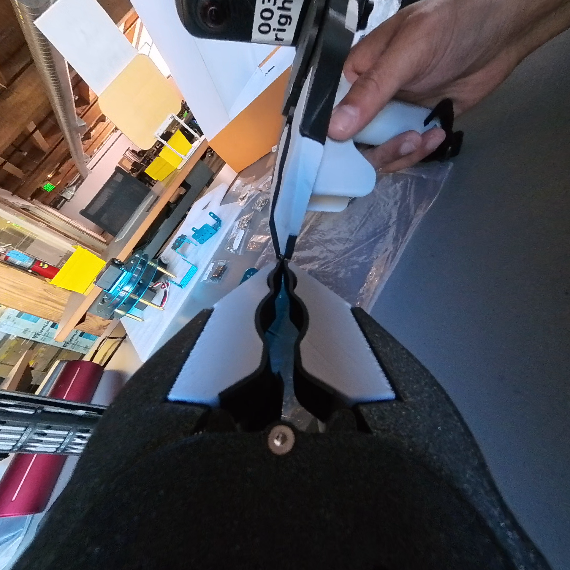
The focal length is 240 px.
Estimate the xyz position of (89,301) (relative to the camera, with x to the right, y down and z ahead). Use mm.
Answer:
(-868, 73, 1060)

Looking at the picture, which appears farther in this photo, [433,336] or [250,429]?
[250,429]

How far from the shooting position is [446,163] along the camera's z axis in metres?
0.194

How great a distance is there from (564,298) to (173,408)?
17.0 cm

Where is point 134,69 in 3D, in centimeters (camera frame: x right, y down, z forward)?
(-63.4, -91.0, 100.8)

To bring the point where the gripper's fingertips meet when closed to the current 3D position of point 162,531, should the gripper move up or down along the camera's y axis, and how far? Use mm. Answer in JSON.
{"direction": "down", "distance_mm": 55}

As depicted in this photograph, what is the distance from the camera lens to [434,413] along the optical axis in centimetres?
6.1

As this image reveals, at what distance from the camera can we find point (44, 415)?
0.254 metres

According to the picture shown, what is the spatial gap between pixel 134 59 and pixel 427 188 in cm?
139.4

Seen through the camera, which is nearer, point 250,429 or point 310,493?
point 310,493

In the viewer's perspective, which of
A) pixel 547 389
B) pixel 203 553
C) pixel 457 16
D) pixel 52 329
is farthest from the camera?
pixel 52 329

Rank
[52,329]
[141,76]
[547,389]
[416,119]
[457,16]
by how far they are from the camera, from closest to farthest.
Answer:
[547,389]
[457,16]
[416,119]
[141,76]
[52,329]

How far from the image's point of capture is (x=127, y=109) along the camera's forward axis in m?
1.027

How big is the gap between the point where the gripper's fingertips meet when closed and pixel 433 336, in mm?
98

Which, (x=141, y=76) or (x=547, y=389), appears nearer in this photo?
(x=547, y=389)

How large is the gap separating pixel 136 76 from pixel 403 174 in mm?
1348

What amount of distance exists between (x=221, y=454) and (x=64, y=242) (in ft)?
21.229

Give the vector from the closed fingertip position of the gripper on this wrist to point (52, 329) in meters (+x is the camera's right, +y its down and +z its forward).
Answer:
(-3.152, 0.624, 3.088)

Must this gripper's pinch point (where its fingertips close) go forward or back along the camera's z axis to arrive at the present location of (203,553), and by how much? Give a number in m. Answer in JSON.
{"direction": "back", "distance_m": 0.115}

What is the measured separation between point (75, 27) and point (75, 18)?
0.091ft

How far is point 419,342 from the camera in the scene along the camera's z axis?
141mm

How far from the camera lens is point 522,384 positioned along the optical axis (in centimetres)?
10.7

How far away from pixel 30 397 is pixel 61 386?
0.170 m

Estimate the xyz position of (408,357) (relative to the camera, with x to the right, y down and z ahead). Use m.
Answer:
(0.039, 0.023, 0.075)

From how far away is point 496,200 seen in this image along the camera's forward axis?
15.5cm

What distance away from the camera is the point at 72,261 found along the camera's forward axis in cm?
113.7

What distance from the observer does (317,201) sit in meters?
0.174
